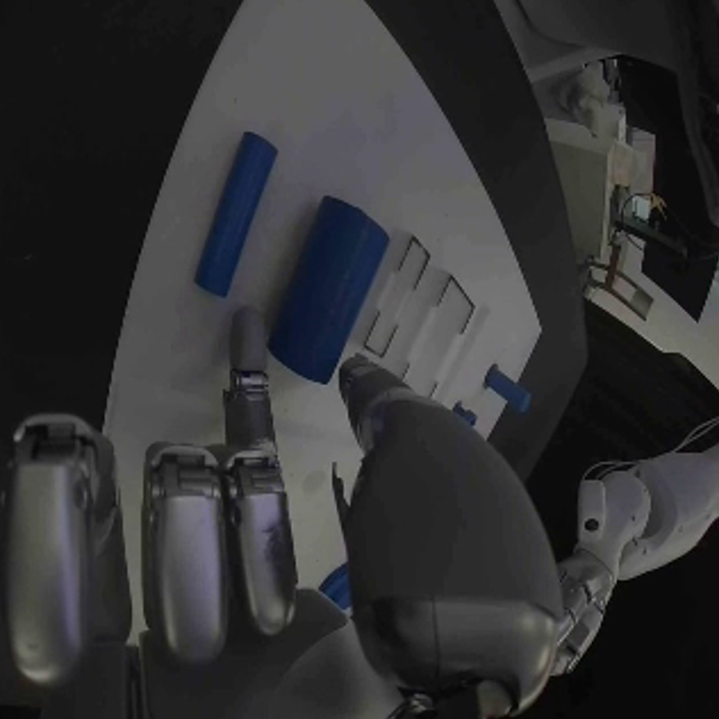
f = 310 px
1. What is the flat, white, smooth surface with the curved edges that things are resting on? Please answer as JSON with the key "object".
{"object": "table"}
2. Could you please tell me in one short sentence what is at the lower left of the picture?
Those are metallic robot fingers.
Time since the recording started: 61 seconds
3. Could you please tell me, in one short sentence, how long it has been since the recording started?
It has been 61 seconds since the recording started.
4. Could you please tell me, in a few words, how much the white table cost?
Sorry, the photo can't show that.
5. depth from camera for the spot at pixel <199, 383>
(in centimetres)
12.5 centimetres
